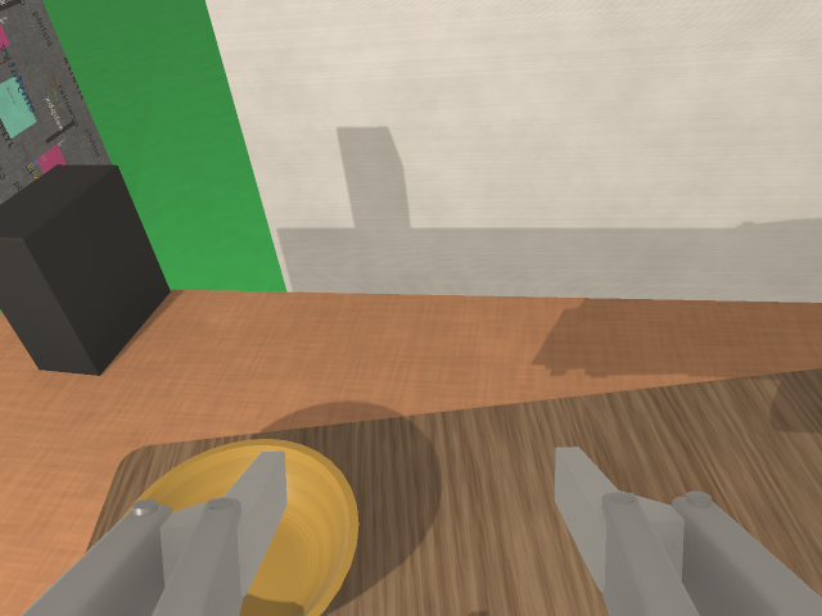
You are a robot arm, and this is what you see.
Alignment to the box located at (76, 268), two components please: lateral and vertical. (Unit: inches) Positive means right and down.

-6.3, -1.6

How far is the bowl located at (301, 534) from where the fingertips are (inches)?

3.5

on the wrist cam picture how far up or down is pixel (474, 321) from where the fingers aim
(Unit: inches) Positive means down.

-0.5

is pixel (474, 321) more right than the gripper fingers

Yes

In image terms, is pixel (457, 398) left of the end effector?

No

What's the range from the camera to pixel (474, 321) (inches)?

12.7

How far must I push the gripper forward so the fingertips line up with the box (inches)?

5.6

